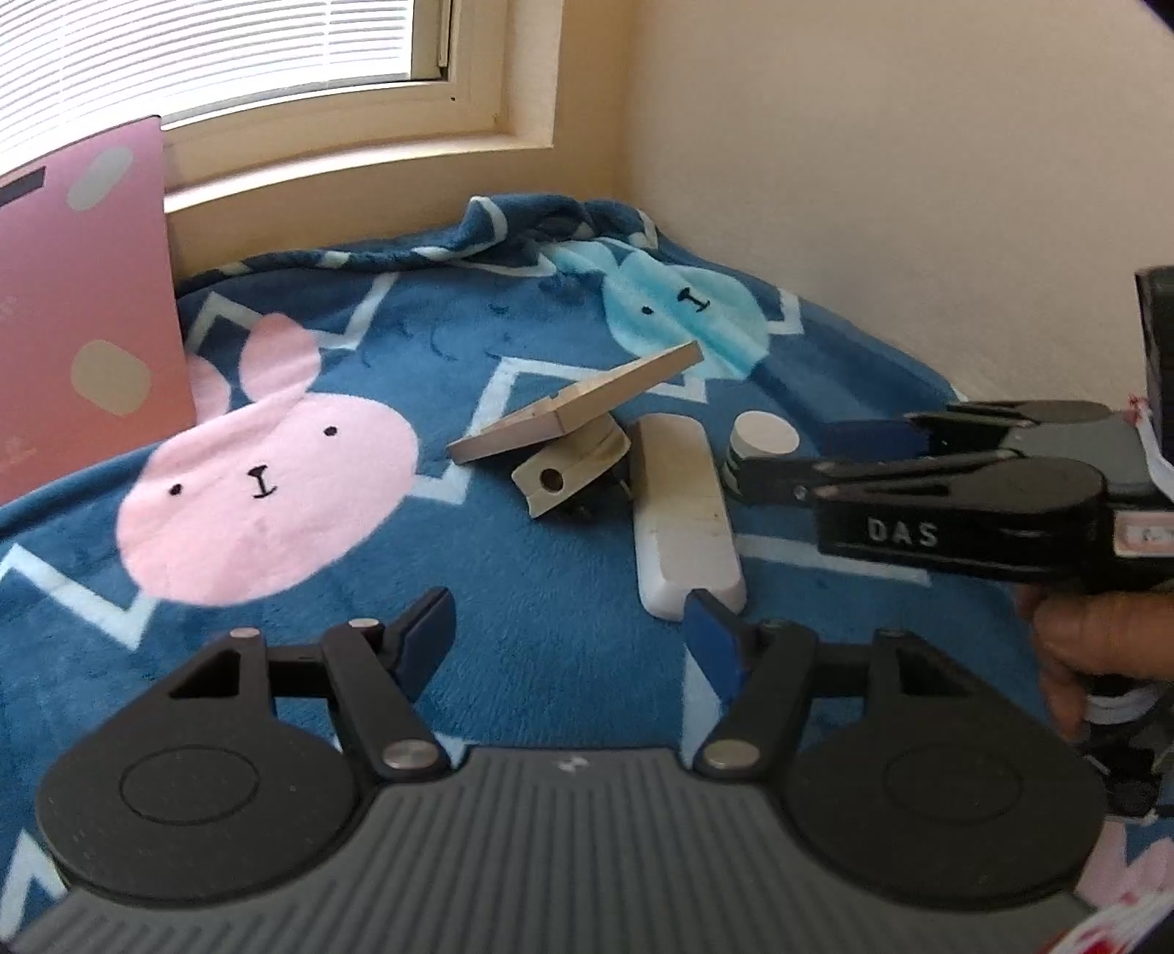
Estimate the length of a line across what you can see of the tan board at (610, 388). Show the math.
Real size ≈ 11.7 cm
Endpoints: (456, 462), (699, 347)
Apparent size = √((699 - 456)² + (462 - 347)²) = 269 px
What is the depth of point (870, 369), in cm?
31.9
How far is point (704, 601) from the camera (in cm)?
12.7
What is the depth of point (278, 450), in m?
0.240
